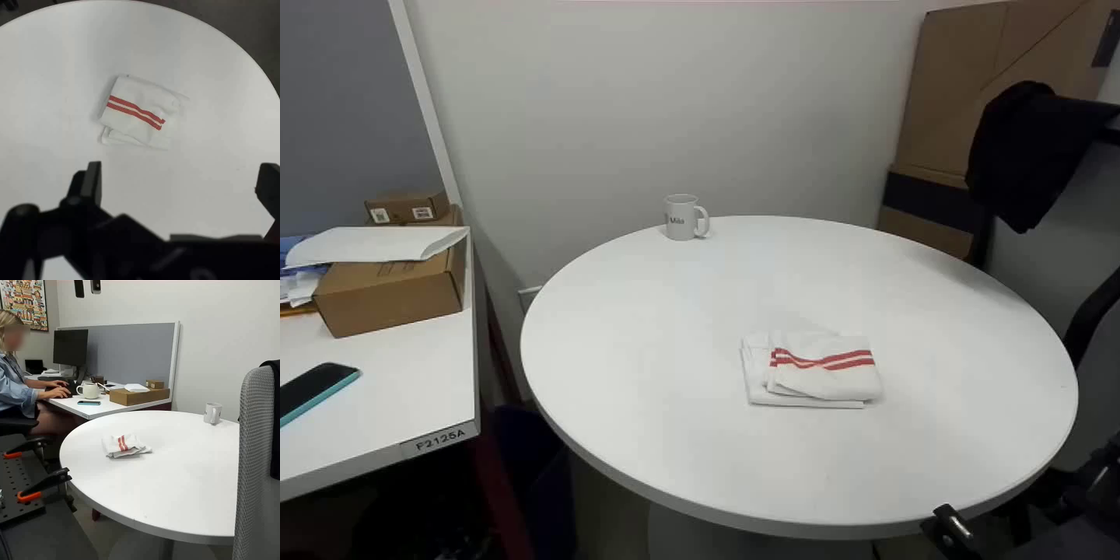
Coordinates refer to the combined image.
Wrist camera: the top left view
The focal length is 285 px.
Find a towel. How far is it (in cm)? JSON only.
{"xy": [131, 121], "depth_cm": 61.9}
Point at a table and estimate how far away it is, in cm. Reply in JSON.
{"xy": [12, 129], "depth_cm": 64.1}
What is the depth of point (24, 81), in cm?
59.6
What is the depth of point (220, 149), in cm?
65.7
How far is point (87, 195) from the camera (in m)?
0.12
